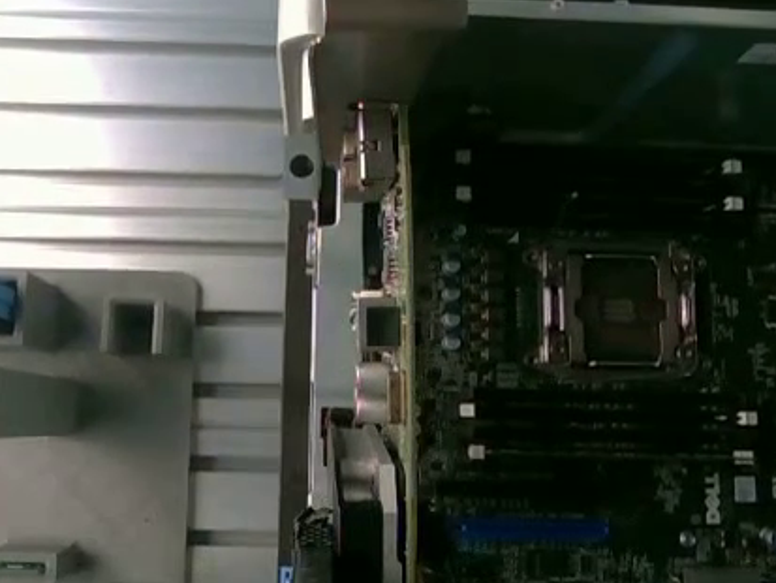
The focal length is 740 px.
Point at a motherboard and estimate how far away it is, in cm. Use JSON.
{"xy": [645, 409], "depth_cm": 39.3}
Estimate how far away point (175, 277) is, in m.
0.413
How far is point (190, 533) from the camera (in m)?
0.400
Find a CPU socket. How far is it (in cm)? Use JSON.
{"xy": [615, 301], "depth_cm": 40.0}
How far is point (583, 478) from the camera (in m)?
0.389
